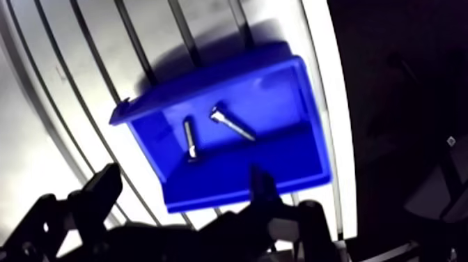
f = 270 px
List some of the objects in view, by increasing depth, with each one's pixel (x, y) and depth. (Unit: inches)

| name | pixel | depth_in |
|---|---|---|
| blue plastic bin | [268, 88] | 9.3 |
| silver metal bolt | [216, 116] | 9.6 |
| silver metal bolt | [191, 147] | 10.7 |

